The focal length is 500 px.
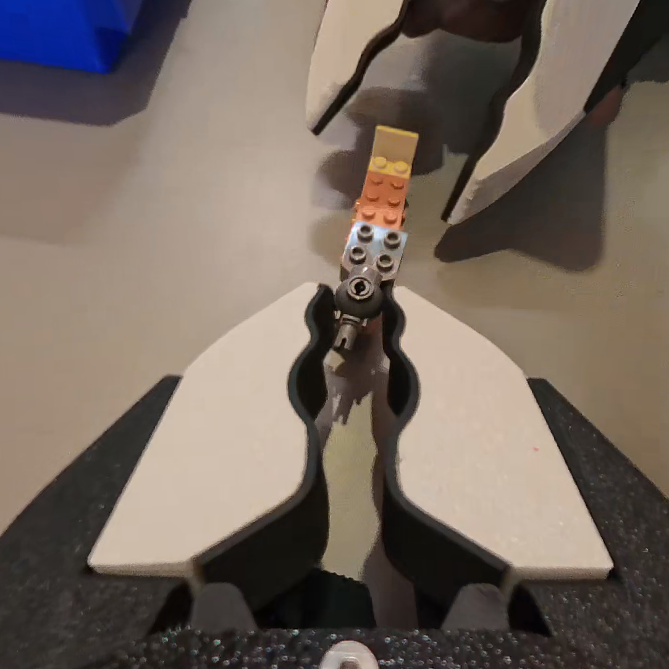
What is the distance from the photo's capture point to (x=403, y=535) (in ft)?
0.228

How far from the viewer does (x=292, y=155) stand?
215mm

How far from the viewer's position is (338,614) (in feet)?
0.461

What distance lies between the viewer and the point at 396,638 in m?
0.051

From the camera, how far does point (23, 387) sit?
6.44 inches

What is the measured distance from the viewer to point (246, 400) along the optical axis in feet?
0.291

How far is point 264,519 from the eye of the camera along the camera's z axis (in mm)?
67

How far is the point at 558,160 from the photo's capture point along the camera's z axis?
0.224m

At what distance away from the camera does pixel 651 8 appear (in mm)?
149
